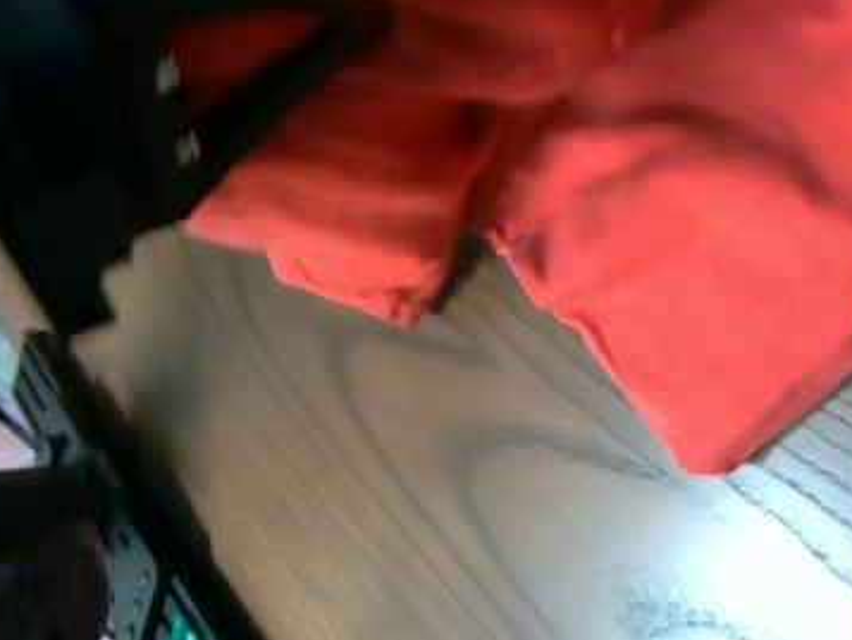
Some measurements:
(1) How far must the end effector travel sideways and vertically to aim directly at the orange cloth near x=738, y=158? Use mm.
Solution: 69 mm right / 18 mm up
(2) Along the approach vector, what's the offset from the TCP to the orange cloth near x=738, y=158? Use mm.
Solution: Around 142 mm
